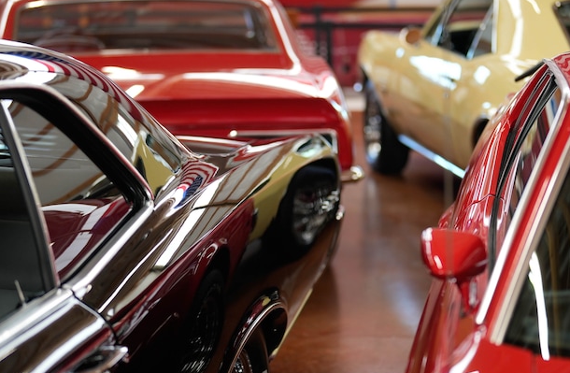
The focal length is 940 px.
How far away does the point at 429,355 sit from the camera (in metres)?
1.83

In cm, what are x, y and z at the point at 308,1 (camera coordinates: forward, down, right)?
(1205, -238, 31)

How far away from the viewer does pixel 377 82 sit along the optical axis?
246 inches

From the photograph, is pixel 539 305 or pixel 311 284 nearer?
pixel 539 305

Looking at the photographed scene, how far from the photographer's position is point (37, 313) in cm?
160

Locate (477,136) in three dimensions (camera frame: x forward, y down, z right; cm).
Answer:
(452, -24, 92)

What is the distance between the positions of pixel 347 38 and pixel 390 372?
8.04 m

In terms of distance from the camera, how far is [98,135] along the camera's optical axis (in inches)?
76.9

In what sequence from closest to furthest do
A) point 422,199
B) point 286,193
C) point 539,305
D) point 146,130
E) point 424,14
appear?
1. point 539,305
2. point 146,130
3. point 286,193
4. point 422,199
5. point 424,14

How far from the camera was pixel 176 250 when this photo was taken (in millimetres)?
1962

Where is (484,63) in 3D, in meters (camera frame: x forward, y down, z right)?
(4.54, -0.60, 0.97)

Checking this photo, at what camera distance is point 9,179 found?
1.92 meters

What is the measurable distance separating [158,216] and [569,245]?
0.86 meters

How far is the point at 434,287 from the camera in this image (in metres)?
2.30

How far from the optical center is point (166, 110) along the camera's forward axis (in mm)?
3947

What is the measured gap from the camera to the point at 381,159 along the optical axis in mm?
6530

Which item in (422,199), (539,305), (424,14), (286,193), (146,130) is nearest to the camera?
(539,305)

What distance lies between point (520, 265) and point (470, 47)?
3440mm

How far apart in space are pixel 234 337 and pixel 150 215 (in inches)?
14.4

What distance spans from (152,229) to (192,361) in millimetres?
289

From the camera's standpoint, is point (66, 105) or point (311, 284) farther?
point (311, 284)

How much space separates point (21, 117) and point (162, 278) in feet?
3.51

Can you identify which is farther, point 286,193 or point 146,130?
point 286,193
